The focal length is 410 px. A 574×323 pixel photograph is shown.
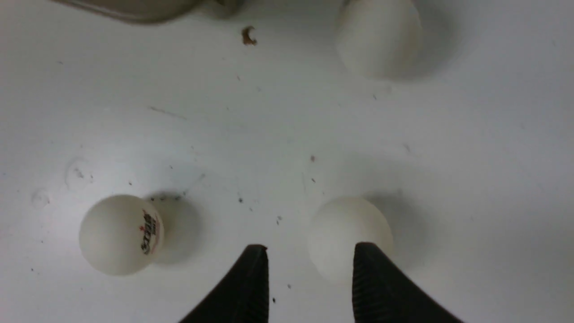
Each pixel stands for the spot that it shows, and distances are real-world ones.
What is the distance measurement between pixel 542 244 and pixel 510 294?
0.094 feet

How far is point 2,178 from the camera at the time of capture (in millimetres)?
246

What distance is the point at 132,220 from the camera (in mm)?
196

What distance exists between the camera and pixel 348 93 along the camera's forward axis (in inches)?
8.40

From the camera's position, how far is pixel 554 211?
0.197 metres

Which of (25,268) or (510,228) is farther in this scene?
(25,268)

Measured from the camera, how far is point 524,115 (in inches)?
7.85

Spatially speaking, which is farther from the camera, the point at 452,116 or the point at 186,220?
the point at 186,220

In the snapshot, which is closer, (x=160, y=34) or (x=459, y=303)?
(x=459, y=303)

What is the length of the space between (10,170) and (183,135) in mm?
112

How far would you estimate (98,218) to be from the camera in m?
0.196

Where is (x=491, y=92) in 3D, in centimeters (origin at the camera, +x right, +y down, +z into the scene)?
(9.7, -3.8, 20.2)

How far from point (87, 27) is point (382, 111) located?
0.581 feet

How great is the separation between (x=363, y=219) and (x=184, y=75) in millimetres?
129

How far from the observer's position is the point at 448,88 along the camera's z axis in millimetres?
205

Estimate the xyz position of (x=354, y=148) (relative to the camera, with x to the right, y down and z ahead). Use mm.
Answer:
(31, -11, 212)

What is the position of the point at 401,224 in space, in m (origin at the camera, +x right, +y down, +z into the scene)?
(0.054, 0.029, 0.208)

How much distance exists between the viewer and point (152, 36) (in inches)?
9.13

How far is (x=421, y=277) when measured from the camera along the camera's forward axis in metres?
0.206

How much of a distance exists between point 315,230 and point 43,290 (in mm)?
170

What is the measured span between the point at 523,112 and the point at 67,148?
249mm
